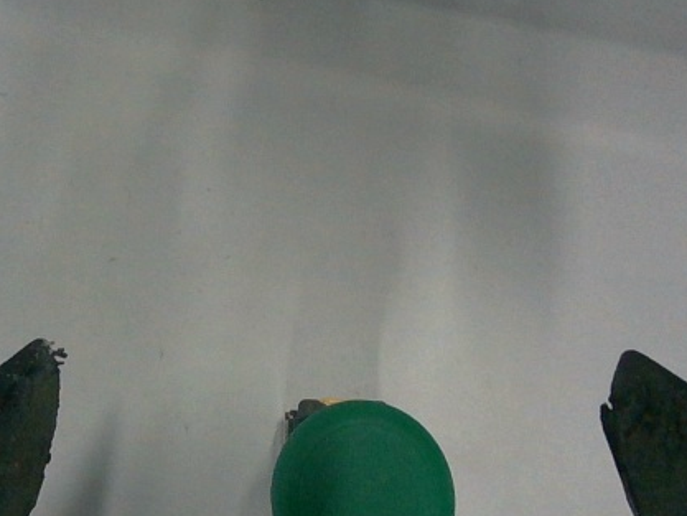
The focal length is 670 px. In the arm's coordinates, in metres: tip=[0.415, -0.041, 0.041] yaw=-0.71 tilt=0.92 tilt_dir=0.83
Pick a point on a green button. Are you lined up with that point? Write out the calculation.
Green button: at (363, 497)
Spot straight below the gripper: (305, 406)
Offset right in the image ~ 0.012 m
Offset up in the image ~ -0.016 m
Image right, in the arm's axes = (cos(yaw), sin(yaw)) = (cos(-0.71), sin(-0.71)) = (0.758, -0.652)
Image up, in the arm's axes = (-sin(yaw), cos(yaw)) = (0.652, 0.758)
Move = offset right * image right + offset up * image up = 0.012 * (0.758, -0.652) + (-0.016) * (0.652, 0.758) = (-0.001, -0.020) m
Target = tip + move = (0.415, -0.041) + (-0.001, -0.020) = (0.414, -0.061) m
Distance to move = sqrt((-0.001)**2 + (-0.020)**2) = 0.02002 m
Lined up (within 0.02 m)? 0.02002 >= 0.02, so no
